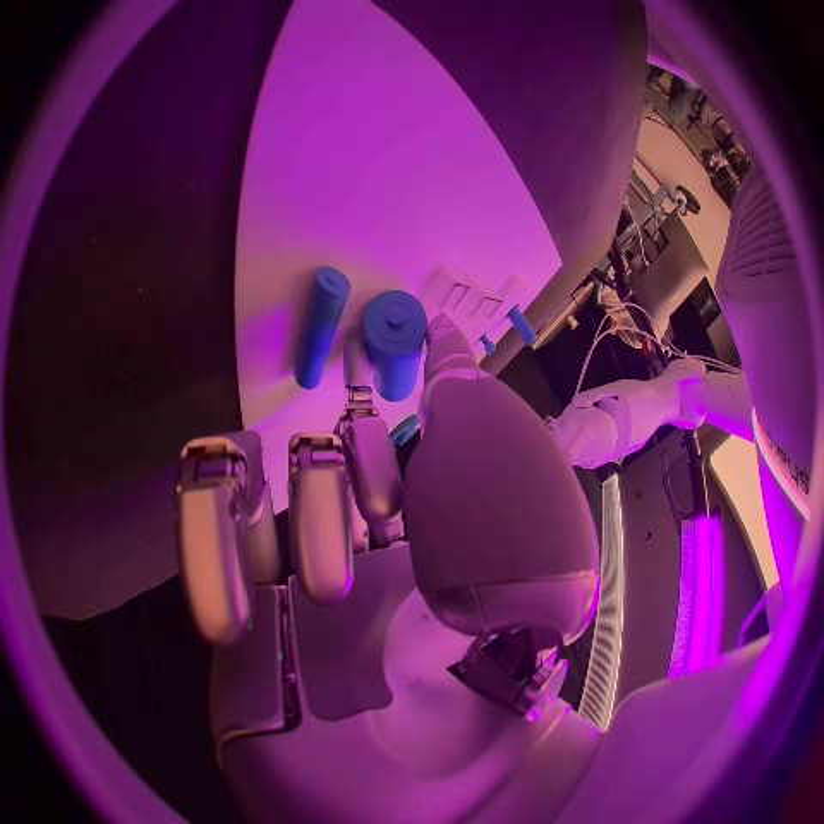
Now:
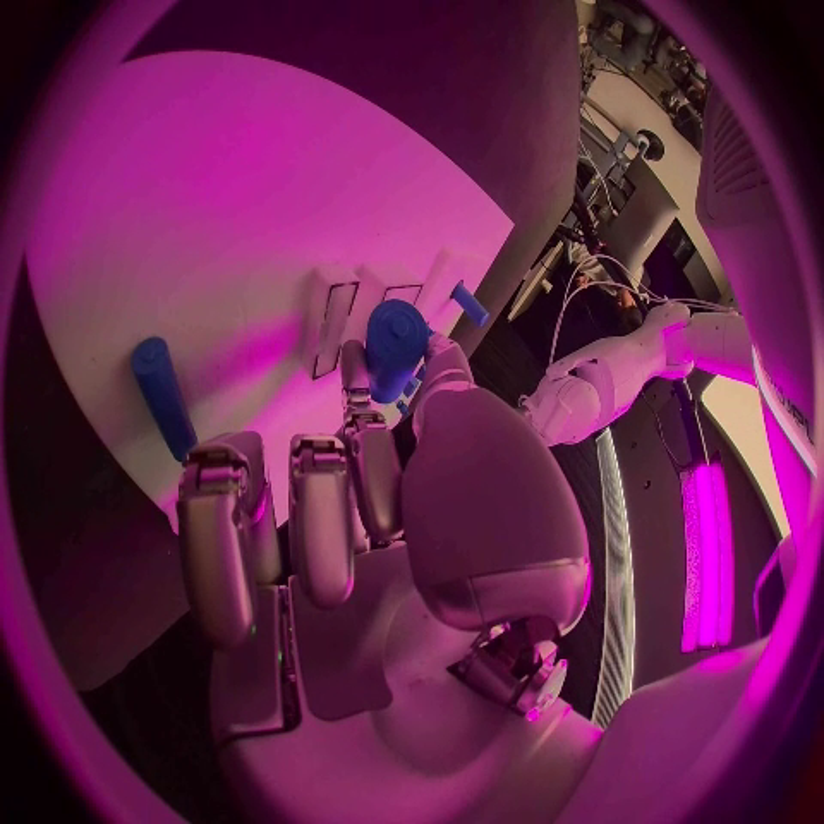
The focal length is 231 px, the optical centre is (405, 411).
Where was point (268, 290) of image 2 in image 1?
[411, 270]
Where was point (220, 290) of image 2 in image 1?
[386, 255]
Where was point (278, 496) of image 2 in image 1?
hidden
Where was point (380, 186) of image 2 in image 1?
[496, 219]
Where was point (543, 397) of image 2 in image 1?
[568, 421]
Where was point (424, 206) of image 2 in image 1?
[513, 240]
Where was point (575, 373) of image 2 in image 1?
[598, 405]
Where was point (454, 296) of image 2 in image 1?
[509, 315]
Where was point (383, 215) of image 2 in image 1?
[490, 240]
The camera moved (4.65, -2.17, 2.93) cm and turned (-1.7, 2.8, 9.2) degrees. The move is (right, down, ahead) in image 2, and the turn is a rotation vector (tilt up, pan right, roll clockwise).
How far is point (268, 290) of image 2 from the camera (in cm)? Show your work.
Same point in image 1: (411, 270)
Lens distortion: too large to triangulate
Estimated depth ~ 8.4 cm
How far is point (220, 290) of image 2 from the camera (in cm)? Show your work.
Same point in image 1: (386, 255)
Lens distortion: too large to triangulate
Estimated depth ~ 6.6 cm
